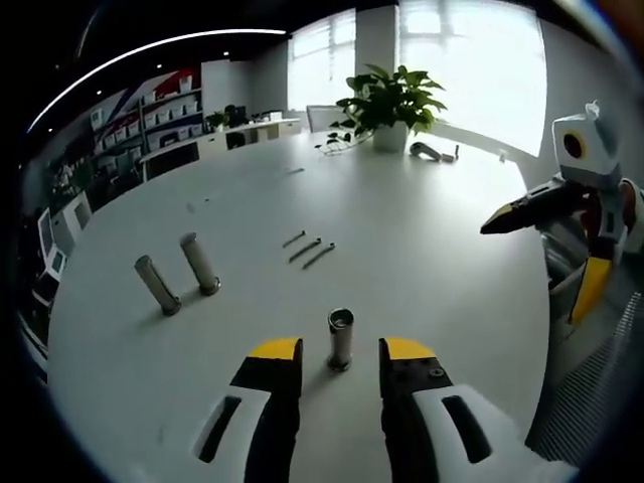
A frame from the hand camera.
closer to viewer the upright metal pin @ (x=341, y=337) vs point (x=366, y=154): The upright metal pin @ (x=341, y=337).
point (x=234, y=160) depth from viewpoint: 654 mm.
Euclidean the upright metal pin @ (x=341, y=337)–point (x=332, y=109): 1845 mm.
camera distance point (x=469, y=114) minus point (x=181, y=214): 1235 mm.
